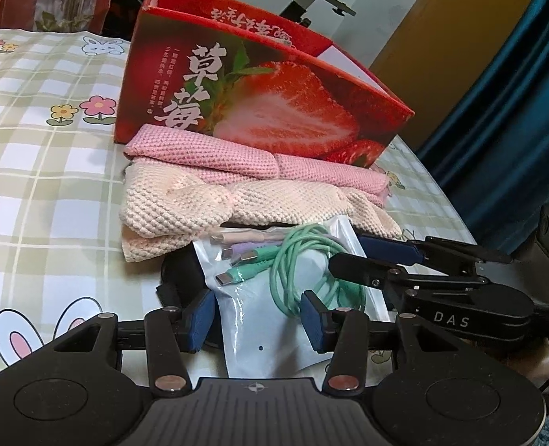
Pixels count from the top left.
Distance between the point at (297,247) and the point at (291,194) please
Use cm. Somewhere around 5.5 cm.
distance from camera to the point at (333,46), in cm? It's roughly 42.6 cm from the lens.
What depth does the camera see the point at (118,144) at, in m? 0.235 m, roughly.
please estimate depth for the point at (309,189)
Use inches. Maybe 10.0 in.
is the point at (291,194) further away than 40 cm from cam nope
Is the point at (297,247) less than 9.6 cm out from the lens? nope
